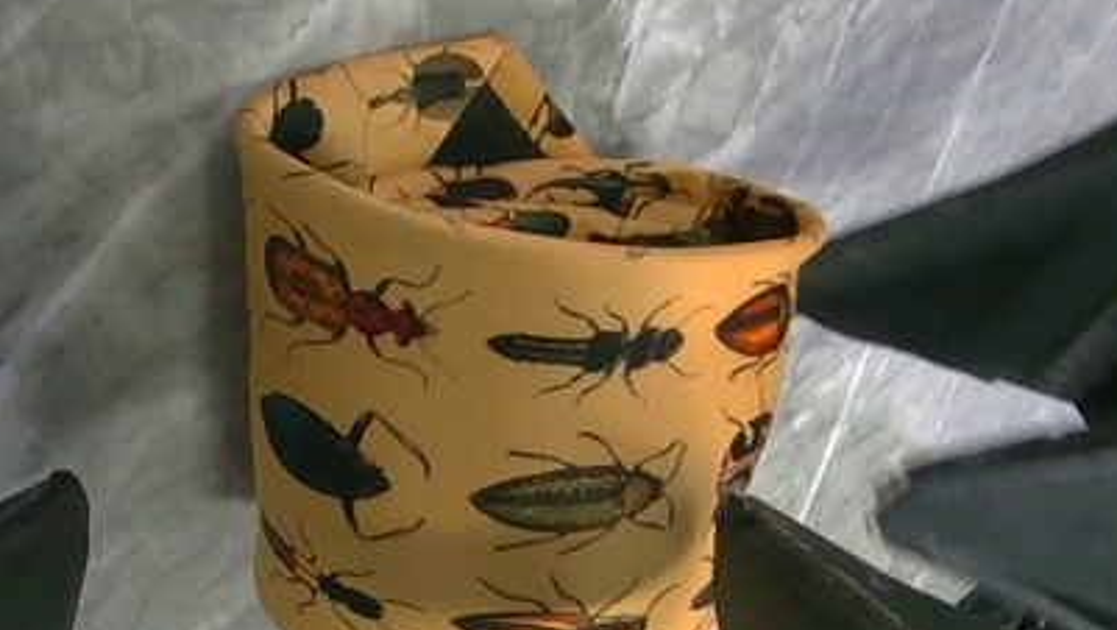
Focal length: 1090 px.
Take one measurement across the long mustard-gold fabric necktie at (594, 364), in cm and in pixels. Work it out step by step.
Real size: about 7.6 cm
Edges: (253, 381), (784, 355)
Size in pixels = sqrt((784 - 253)^2 + (381 - 355)^2) = 532 px
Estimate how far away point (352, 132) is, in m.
0.163
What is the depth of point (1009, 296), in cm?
20.6
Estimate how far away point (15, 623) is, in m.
0.126
